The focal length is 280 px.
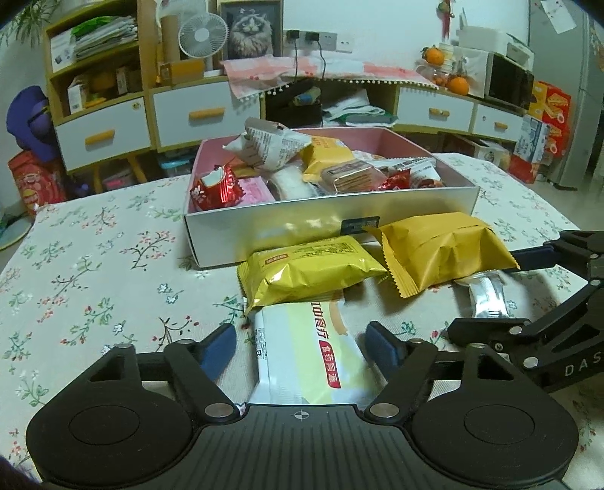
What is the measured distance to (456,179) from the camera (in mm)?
241

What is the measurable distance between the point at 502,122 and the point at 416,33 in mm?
653

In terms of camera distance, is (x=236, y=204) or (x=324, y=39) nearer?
(x=236, y=204)

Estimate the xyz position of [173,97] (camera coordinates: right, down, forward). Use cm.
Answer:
(-41.9, -52.7, 73.4)

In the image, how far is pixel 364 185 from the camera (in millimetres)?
223

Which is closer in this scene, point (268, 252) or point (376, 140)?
point (268, 252)

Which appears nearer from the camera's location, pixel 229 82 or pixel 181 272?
pixel 181 272

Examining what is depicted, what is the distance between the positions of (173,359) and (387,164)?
0.250 meters

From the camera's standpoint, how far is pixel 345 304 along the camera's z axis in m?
0.175

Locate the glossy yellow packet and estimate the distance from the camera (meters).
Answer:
[305,273], 0.157 meters

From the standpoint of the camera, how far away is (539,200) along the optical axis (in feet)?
1.073

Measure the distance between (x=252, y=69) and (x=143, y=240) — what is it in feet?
2.707

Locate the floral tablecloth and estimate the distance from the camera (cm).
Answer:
(94, 271), 19.7 cm

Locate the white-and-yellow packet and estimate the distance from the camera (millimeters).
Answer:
[302, 357], 129 millimeters

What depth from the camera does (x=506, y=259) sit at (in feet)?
0.561

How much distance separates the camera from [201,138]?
85.6 centimetres

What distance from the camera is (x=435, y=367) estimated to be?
3.35 inches

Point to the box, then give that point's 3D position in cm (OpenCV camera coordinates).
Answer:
(302,226), at (-0.1, -2.4, 19.7)

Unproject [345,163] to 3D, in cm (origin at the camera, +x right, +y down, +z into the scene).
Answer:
(3.7, -8.5, 23.6)

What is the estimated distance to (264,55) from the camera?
924 millimetres

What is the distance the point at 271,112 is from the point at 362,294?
34.84 inches
